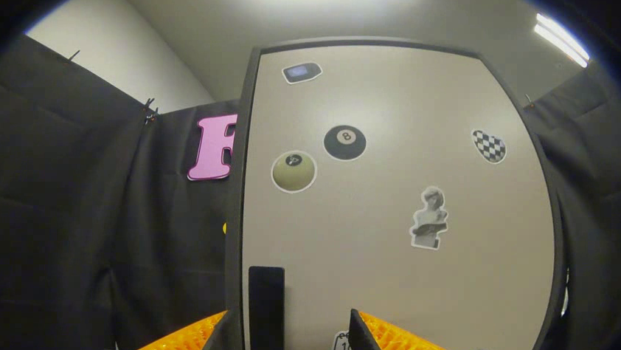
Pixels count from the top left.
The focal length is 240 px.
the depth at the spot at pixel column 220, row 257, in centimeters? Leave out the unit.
65.1
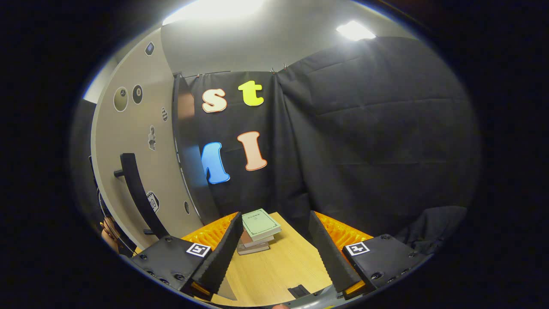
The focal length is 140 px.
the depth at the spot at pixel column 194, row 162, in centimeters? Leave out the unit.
47.5
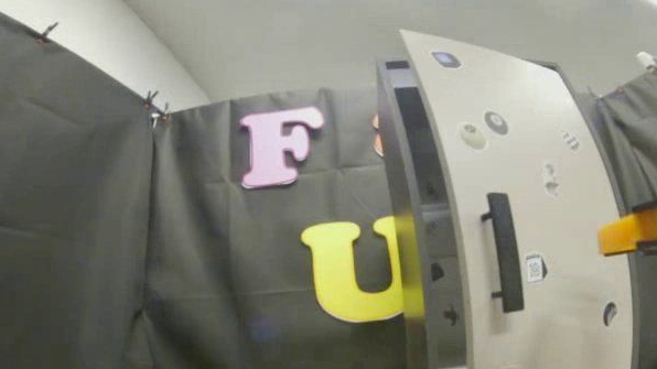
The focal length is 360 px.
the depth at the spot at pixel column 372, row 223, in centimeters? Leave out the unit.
101.6
